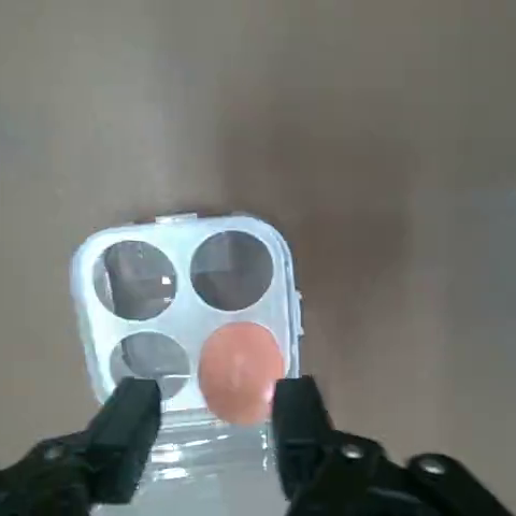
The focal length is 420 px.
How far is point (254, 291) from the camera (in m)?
0.226
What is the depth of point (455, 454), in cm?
26.2
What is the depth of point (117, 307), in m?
0.209
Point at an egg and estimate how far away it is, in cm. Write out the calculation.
Position in the image: (240, 362)
Endpoints: (222, 418), (257, 323)
Span in pixels = sqrt((257 - 222)^2 + (418 - 323)^2) = 101 px
Real span ≈ 4.6 cm
Distance = focal length * real span / span in pixels = 420 * 4.6 / 101 = 19.1 cm
